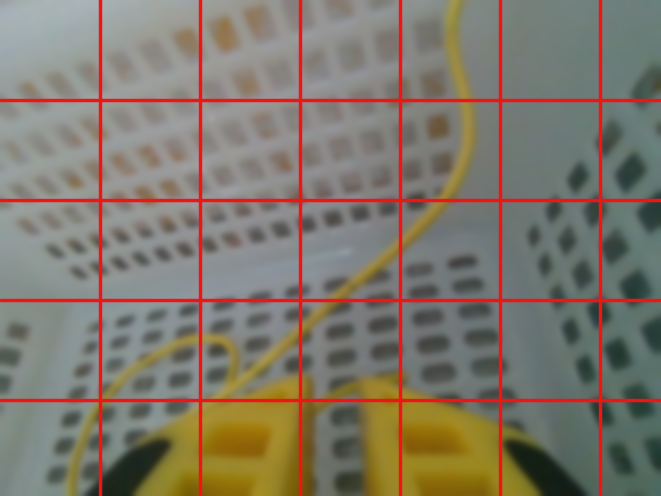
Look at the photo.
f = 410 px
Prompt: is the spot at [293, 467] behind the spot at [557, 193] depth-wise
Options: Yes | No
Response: No

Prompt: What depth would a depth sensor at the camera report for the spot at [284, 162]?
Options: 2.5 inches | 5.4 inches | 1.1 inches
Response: 5.4 inches

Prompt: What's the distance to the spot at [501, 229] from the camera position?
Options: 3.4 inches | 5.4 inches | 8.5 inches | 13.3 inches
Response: 5.4 inches

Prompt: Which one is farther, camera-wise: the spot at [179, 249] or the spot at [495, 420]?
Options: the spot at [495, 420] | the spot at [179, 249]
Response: the spot at [179, 249]

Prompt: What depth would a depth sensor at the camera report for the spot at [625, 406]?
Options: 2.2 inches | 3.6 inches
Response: 3.6 inches

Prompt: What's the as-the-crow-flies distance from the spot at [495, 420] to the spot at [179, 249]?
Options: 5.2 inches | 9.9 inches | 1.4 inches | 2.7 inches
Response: 5.2 inches

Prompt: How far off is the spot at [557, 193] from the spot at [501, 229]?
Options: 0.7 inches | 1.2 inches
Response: 1.2 inches

